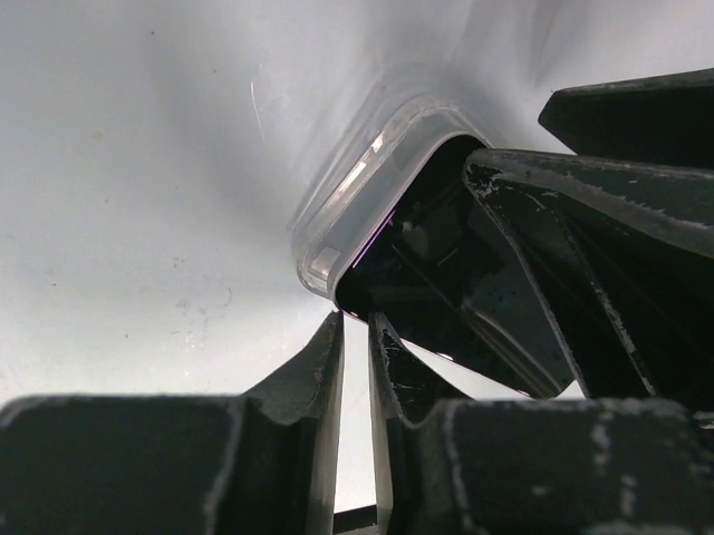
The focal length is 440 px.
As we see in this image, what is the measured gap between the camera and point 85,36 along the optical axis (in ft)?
0.314

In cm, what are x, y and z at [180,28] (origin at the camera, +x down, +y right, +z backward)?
(-5.4, -4.0, -10.0)

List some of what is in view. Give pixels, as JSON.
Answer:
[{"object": "clear phone case", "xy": [357, 201]}]

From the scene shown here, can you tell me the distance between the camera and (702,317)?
0.292 feet

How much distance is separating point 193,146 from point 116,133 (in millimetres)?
18

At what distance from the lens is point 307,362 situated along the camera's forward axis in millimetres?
97

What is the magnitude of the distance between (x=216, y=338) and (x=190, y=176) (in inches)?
2.30

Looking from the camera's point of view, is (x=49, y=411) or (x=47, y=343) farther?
(x=47, y=343)

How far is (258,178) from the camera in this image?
125mm

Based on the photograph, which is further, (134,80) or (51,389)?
(51,389)

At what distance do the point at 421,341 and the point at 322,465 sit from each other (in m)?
0.105

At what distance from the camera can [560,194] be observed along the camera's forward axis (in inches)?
4.02

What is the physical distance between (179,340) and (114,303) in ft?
0.079

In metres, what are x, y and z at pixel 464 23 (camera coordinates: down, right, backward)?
(-0.066, 0.031, -0.120)

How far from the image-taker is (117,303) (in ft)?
0.430

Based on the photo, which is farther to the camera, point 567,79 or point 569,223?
point 567,79

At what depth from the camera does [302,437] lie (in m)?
0.048

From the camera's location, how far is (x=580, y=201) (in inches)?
3.84
